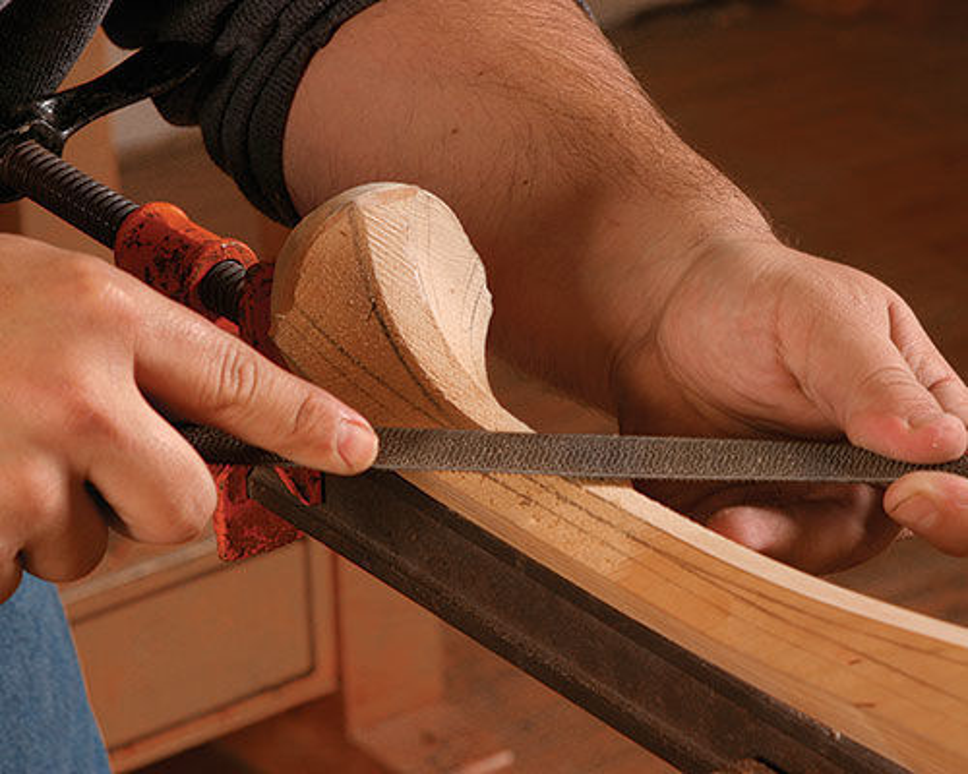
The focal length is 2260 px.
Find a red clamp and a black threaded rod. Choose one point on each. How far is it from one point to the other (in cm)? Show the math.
Red clamp: pixel (181, 279), depth ≈ 67.4 cm
Black threaded rod: pixel (223, 289), depth ≈ 67.0 cm
Gap in the image plane ≈ 1.4 cm
Depth gap = 67.4 − 67.0 = 0.4 cm
Straight-line distance = √(gap in the image plane² + depth gap²) = √(1.4² + 0.4²) = 1.5 cm
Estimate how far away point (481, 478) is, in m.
0.61
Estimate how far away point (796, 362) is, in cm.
70.6
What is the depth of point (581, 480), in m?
0.60
